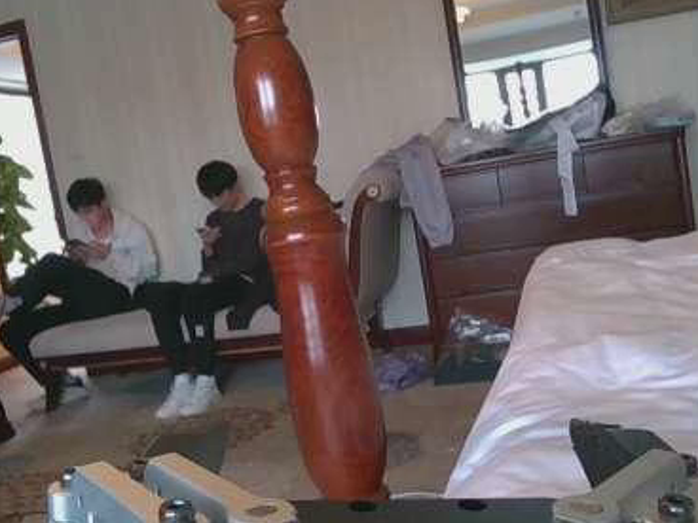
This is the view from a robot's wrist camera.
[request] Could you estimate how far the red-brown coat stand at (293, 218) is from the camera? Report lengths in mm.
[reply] 755
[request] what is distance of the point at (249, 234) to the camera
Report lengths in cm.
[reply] 375.0
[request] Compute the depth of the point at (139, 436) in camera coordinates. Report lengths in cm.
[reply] 305.1
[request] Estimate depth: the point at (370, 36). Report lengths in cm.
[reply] 377.3
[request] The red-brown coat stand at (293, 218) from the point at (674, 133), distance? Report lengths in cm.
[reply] 267.1
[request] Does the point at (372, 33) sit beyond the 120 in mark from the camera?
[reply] Yep.
